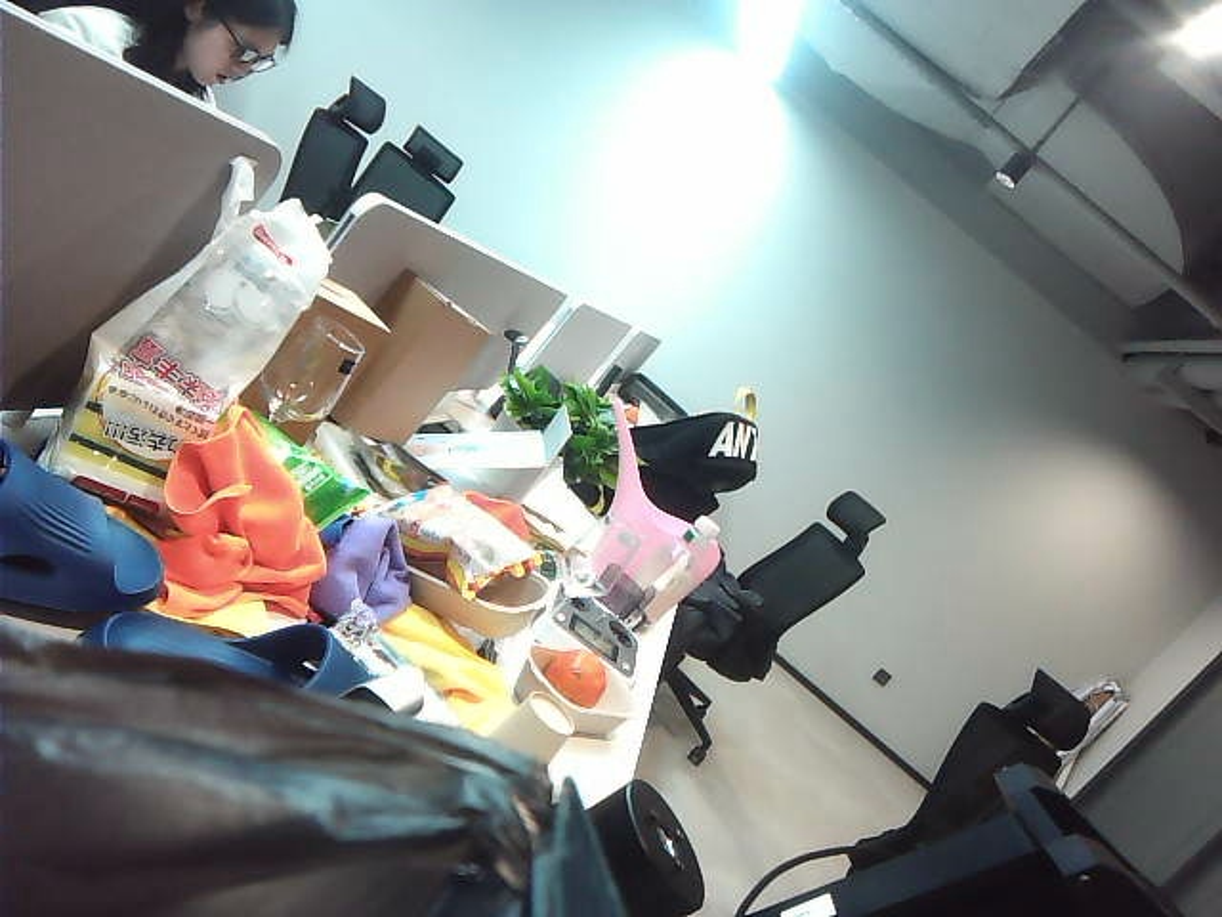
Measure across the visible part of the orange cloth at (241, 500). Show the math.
True span ≈ 17.2 cm
Endpoints: (240, 598), (243, 408)
Apparent span = √((243 - 240)² + (598 - 408)²) = 190 px
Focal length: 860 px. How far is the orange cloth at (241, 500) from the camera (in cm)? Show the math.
Distance from the camera = focal length × true span / apparent span = 860 × 17.2 / 190 = 77.9 cm
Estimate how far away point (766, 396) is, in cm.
507.3
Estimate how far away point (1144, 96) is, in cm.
353.5
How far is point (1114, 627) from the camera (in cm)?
511.4
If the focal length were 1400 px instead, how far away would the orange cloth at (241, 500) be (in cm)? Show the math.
Distance from the camera = focal length × true span / apparent span = 1400 × 17.2 / 190 = 126.7 cm
